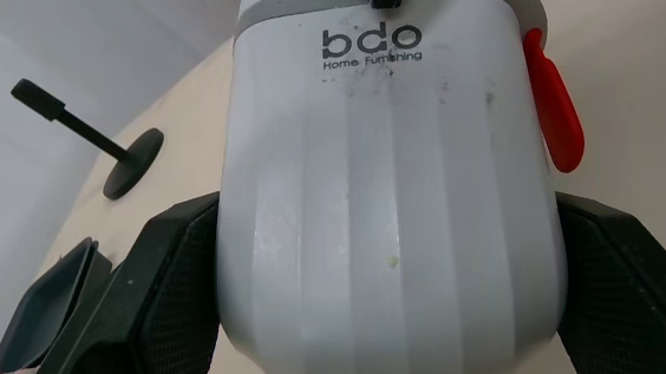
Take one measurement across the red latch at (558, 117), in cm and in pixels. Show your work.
Actual span: about 3.1 cm
Opposite edges: (529, 31), (575, 167)
Span in pixels = sqrt((575 - 529)^2 + (167 - 31)^2) = 144 px
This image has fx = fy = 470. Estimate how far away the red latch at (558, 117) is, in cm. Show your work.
Depth = focal length * actual span / span in pixels = 470 * 3.1 / 144 = 10.1 cm
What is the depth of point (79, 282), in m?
0.377
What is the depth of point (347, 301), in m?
0.067
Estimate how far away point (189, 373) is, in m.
0.074
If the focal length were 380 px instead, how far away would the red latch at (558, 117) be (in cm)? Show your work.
Depth = focal length * actual span / span in pixels = 380 * 3.1 / 144 = 8.2 cm
